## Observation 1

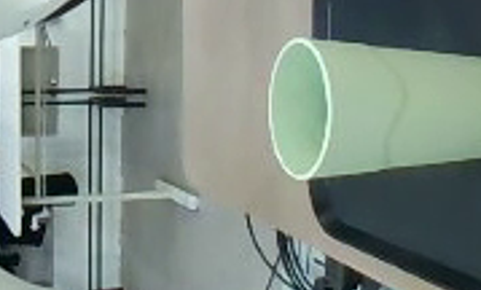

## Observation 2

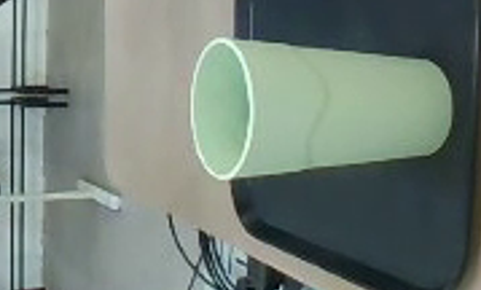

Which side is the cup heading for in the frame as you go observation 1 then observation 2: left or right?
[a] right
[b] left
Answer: b
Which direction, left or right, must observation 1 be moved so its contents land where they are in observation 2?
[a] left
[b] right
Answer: a
